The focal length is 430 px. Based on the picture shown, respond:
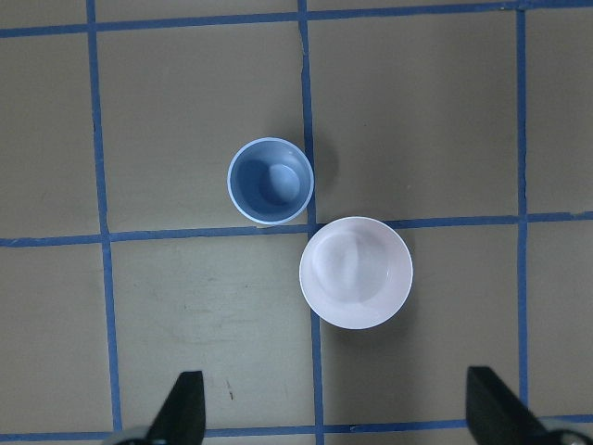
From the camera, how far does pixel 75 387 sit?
0.52 metres

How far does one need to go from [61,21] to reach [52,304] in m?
0.32

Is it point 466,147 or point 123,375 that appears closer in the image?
point 466,147

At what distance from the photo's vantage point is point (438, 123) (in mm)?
477

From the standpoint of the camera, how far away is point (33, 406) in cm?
52.3

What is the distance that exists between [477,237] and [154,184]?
0.37 metres

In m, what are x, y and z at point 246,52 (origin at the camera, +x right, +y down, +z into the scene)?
(-0.063, -0.184, 0.472)

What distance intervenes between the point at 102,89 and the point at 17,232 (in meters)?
0.19

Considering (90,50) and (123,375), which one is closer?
(90,50)

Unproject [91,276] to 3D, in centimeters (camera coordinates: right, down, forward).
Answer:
(-24.7, 6.5, 50.3)

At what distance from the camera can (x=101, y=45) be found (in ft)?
1.55

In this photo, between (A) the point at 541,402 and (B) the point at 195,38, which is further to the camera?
(A) the point at 541,402

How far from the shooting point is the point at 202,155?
488mm

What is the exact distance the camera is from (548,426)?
50.4 cm

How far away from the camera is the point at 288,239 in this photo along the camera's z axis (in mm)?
495

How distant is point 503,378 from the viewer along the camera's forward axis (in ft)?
1.67

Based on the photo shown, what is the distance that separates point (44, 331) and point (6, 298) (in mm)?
59

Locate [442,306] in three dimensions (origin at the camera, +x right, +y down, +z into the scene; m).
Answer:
(0.160, 0.099, 0.501)

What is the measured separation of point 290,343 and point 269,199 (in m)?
0.17

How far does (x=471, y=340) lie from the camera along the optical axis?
505 mm

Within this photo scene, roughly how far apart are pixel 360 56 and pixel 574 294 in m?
0.36
